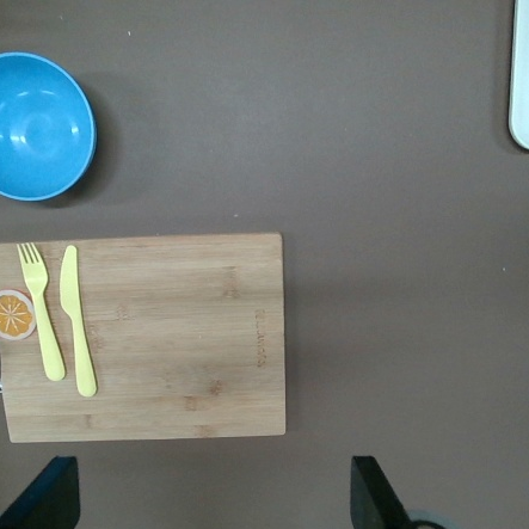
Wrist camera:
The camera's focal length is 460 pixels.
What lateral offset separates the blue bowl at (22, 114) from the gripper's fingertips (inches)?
It's 8.6 in left.
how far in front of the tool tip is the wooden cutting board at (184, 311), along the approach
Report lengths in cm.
The wooden cutting board at (184, 311) is 35.1 cm ahead.
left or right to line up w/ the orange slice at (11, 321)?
Pretty sure it's left.
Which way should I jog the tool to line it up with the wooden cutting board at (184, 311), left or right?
The wooden cutting board at (184, 311)? left.
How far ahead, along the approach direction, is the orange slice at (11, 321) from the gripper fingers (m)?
It's 0.349 m.
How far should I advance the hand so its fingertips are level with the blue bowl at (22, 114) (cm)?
Approx. 32.3 cm.
